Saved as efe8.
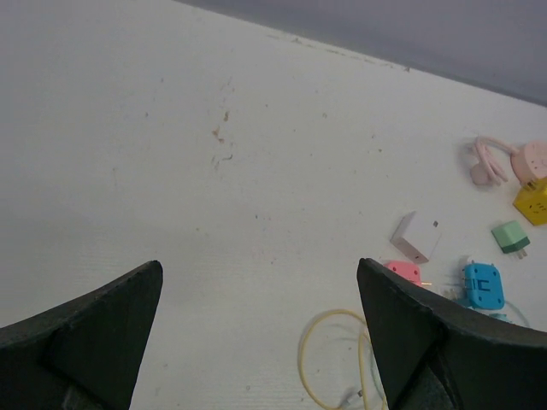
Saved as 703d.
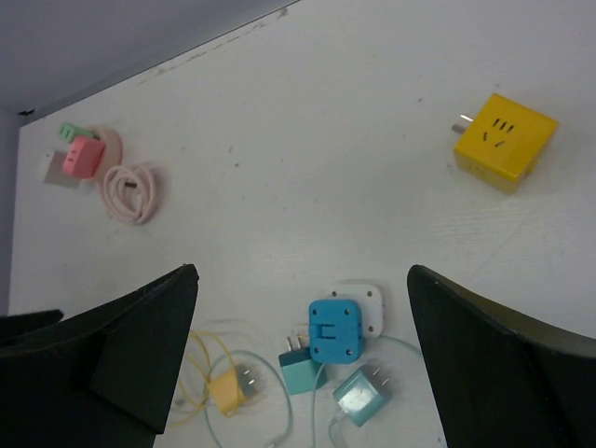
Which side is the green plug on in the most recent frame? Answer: left
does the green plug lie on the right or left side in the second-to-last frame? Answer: right
